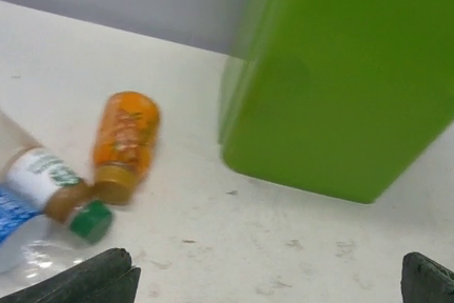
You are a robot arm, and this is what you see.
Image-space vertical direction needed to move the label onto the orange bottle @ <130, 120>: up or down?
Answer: up
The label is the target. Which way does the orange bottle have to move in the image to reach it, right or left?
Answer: left
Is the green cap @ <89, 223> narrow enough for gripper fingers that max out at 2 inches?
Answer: yes
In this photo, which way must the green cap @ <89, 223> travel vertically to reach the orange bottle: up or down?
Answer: up
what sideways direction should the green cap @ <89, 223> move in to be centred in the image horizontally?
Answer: right
